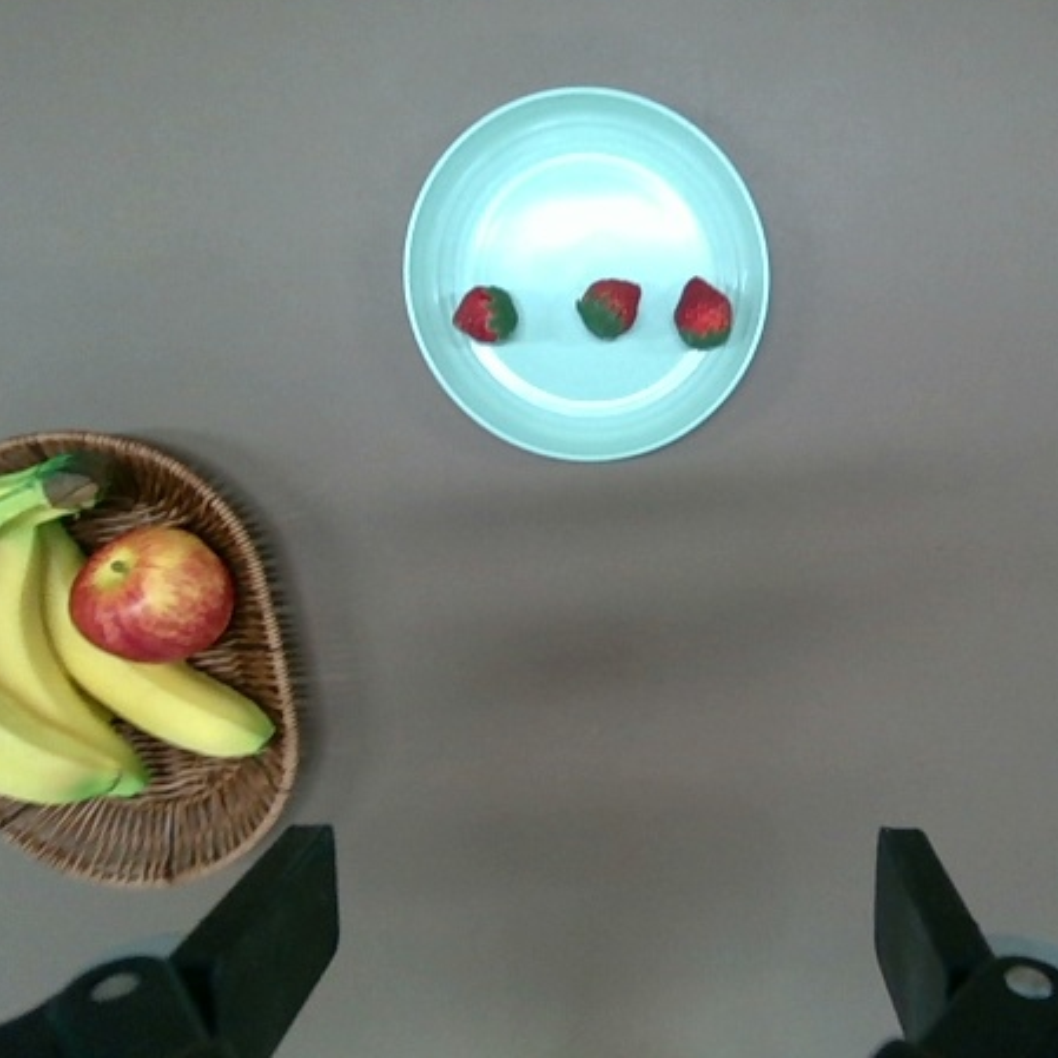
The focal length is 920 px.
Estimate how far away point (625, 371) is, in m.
0.52
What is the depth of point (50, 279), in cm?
51.5
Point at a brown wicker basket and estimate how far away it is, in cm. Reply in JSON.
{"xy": [206, 809], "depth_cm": 56.6}
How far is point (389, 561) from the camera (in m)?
0.55
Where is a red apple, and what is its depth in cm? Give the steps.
Position in the image: (154, 597)
Edge pixels: (103, 547), (203, 647)
Apparent size = sqrt((203 - 103)**2 + (647 - 547)**2) = 141 px
Physical size ~ 7.5 cm
Distance from the camera = focal length * physical size / apparent size = 920 * 7.5 / 141 = 48.9 cm
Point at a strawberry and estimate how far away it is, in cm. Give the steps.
Position in the image: (609, 302)
Edge pixels: (601, 338), (611, 278)
Apparent size = sqrt((611 - 601)**2 + (338 - 278)**2) = 61 px
Physical size ~ 3.3 cm
Distance from the camera = focal length * physical size / apparent size = 920 * 3.3 / 61 = 49.8 cm
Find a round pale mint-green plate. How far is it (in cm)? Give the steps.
Position in the image: (573, 187)
Edge pixels: (586, 88), (586, 460)
Apparent size = 460 - 88 = 372 px
Physical size ~ 20.0 cm
Distance from the camera = focal length * physical size / apparent size = 920 * 20.0 / 372 = 49.5 cm
